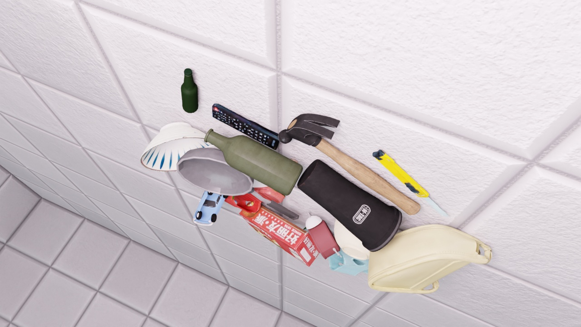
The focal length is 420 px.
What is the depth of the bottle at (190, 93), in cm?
80.6
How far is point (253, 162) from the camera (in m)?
0.82
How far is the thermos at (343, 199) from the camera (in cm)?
85.8
